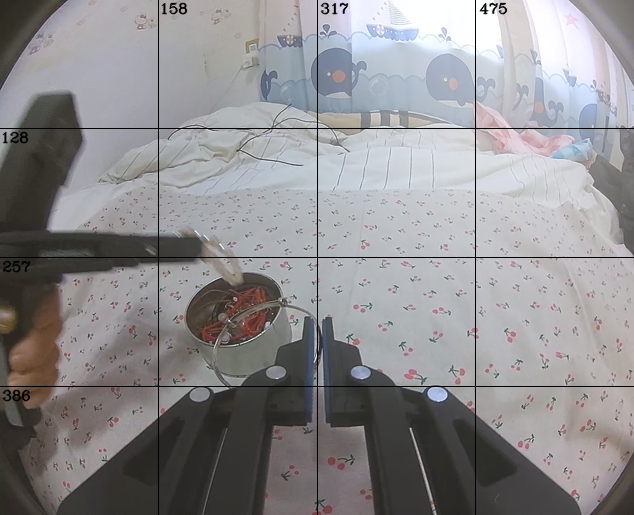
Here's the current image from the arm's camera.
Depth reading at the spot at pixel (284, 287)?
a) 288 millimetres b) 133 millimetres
a

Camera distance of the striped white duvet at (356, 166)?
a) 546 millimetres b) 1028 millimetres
a

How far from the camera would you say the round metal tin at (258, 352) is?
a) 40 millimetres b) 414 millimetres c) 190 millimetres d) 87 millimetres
c

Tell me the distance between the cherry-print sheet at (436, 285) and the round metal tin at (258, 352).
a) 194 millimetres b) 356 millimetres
a

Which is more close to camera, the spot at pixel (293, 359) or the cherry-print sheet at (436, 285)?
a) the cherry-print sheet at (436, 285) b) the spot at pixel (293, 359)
b

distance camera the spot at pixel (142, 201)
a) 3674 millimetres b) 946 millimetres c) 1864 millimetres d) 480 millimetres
d

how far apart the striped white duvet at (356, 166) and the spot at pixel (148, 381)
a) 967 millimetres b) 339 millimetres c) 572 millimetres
c

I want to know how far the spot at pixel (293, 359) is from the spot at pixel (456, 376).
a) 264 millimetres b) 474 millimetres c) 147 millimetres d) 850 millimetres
c

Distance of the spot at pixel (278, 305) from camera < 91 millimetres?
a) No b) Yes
a

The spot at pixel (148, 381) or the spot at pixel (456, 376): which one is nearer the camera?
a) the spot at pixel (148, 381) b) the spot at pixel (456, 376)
b

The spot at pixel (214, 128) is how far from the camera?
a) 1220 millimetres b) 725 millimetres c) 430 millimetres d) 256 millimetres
b

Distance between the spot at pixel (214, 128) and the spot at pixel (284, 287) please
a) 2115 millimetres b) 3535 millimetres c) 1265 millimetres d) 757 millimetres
d

